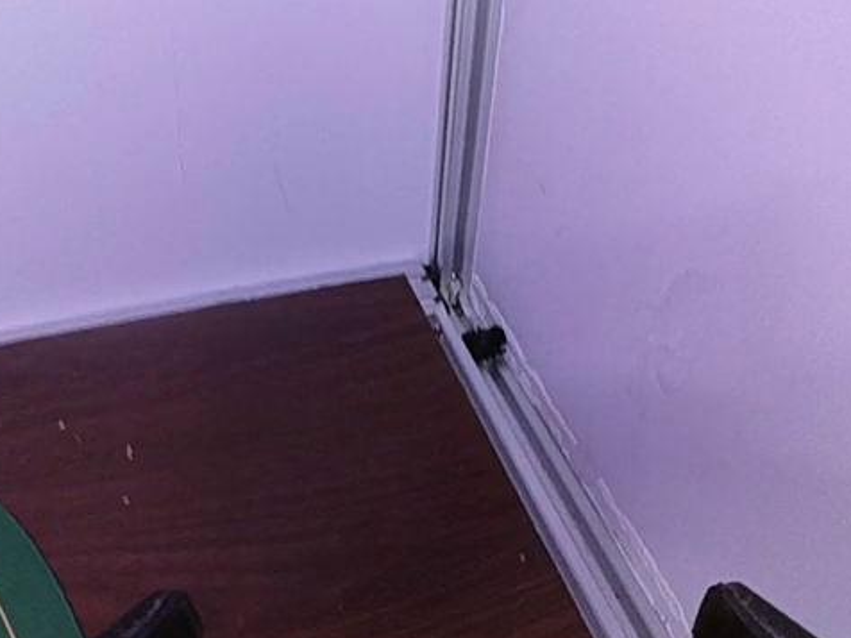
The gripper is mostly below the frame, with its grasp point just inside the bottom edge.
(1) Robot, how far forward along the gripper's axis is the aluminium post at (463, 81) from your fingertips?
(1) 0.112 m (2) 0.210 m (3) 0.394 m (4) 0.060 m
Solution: 3
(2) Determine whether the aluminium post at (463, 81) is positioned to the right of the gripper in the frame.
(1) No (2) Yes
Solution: 2
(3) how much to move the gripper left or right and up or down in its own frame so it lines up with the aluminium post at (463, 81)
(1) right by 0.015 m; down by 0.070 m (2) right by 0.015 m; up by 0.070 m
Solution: 2
